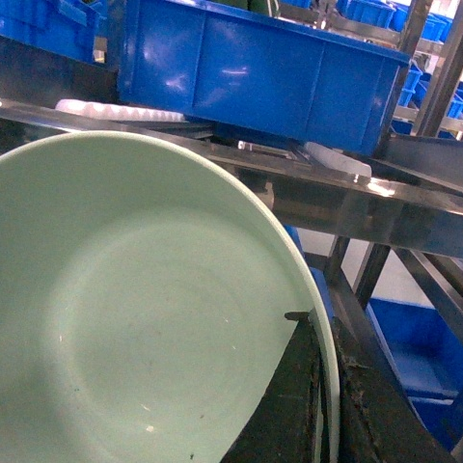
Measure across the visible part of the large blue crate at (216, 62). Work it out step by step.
Actual size ≈ 42.8 cm
Edges: (125, 42), (387, 100)
Size in pixels = √((387 − 125)² + (100 − 42)²) = 268 px
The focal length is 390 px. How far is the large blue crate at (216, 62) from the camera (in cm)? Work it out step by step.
Depth = focal length × actual size / size in pixels = 390 × 42.8 / 268 = 62.3 cm
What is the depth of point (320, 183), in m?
0.26
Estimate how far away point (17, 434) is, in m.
0.13
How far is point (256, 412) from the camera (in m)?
0.07
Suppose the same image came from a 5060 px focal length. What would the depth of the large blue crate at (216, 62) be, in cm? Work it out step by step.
Depth = focal length × actual size / size in pixels = 5060 × 42.8 / 268 = 808.1 cm
